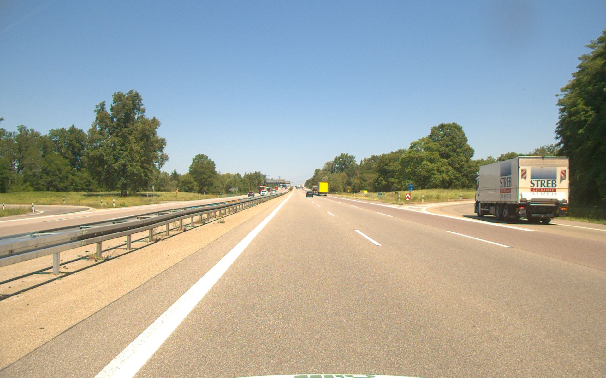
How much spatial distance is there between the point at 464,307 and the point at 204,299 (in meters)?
3.59

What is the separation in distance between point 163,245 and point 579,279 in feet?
33.8

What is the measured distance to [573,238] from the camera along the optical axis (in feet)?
60.0

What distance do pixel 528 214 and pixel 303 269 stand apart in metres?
19.2

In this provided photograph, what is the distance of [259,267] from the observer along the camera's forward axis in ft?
33.7

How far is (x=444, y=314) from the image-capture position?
6.51 m

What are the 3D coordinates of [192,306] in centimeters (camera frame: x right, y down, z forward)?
(-159, 159, 702)

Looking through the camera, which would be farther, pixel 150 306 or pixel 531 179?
pixel 531 179

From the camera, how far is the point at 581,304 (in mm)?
7249

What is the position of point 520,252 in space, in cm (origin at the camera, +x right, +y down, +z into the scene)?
(565, 169, 1355)

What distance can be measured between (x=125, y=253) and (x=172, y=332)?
24.9ft

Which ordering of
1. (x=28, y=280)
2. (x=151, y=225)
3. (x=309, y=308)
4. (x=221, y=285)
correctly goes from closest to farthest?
(x=309, y=308), (x=221, y=285), (x=28, y=280), (x=151, y=225)

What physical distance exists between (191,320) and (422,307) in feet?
9.87

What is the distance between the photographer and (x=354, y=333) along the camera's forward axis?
555 centimetres

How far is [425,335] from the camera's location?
5521 millimetres

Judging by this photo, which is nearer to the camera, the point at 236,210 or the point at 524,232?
the point at 524,232

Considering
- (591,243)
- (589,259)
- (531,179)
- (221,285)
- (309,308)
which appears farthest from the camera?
(531,179)

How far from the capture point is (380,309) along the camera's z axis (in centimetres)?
672

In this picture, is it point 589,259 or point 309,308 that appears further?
point 589,259

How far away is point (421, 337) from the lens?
17.9 ft

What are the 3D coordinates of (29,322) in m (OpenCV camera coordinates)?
(-3.21, 1.50, 5.88)

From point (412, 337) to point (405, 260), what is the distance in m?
6.31

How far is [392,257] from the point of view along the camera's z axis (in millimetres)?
12055
